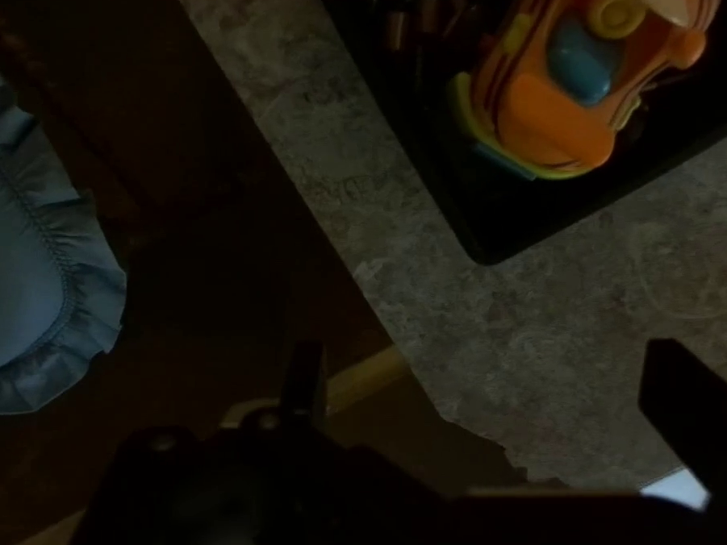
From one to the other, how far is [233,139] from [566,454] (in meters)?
0.667

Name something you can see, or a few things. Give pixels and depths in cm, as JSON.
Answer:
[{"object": "mottled table", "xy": [542, 367], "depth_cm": 34.9}, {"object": "low black box", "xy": [490, 218], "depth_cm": 28.3}, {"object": "chunky toy car", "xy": [554, 121], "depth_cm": 22.5}]

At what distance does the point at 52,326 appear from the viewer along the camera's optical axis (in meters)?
0.457

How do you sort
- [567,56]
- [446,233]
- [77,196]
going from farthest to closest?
[77,196], [446,233], [567,56]

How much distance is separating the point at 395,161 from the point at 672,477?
0.950 feet

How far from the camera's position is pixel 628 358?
13.76 inches

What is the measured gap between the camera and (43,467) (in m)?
1.033

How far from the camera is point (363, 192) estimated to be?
1.016 feet

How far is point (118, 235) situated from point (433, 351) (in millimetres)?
286

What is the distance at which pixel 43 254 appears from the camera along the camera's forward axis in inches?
16.84

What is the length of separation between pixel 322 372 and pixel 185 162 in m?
0.798

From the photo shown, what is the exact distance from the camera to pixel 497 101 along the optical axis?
0.232 m

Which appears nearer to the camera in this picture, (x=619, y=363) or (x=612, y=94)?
(x=612, y=94)

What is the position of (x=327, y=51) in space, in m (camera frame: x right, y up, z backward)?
(-0.017, 0.107, -0.287)

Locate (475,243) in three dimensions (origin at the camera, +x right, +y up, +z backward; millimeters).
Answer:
(54, 14, -285)

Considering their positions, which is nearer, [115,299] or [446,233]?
[446,233]

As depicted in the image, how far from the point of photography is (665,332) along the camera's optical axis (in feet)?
1.131

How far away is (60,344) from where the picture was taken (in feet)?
1.529
